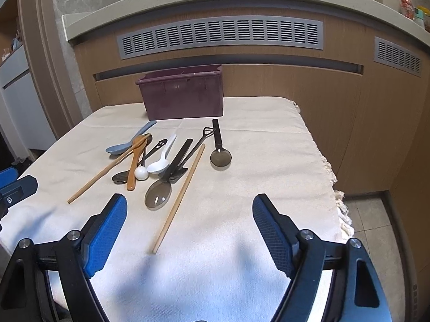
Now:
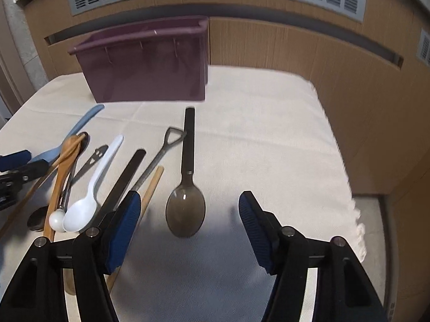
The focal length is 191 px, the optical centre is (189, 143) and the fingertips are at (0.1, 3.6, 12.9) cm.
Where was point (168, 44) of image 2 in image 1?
[201, 81]
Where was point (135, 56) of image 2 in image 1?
[180, 88]
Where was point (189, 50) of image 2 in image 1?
[213, 84]
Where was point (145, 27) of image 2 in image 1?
[182, 71]
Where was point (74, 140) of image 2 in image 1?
[141, 137]
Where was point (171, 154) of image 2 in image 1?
[208, 139]
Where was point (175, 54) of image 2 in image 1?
[205, 87]
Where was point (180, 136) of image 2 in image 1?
[212, 131]
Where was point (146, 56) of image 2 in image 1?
[187, 88]
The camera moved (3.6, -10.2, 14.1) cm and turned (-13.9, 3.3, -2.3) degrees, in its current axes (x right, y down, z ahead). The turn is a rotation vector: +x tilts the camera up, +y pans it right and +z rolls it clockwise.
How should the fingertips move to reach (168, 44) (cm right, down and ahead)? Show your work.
Same point in image 1: (201, 81)
Lens distortion: too large to triangulate
Estimated depth ≈ 19.4 cm
Right of the camera ≈ -2.4 cm
Down from the camera ≈ -11.3 cm
Offset = (right, down, depth) − fingertips = (-2.4, -11.3, 19.4) − (0.1, 3.6, 12.9) = (-2.5, -14.9, 6.5) cm
Between the fingers? no
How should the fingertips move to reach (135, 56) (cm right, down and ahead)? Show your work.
Same point in image 1: (180, 88)
Lens distortion: too large to triangulate
Estimated depth ≈ 21.1 cm
Right of the camera ≈ -6.6 cm
Down from the camera ≈ -10.8 cm
Offset = (right, down, depth) − fingertips = (-6.6, -10.8, 21.1) − (0.1, 3.6, 12.9) = (-6.7, -14.4, 8.2) cm
Between the fingers? no
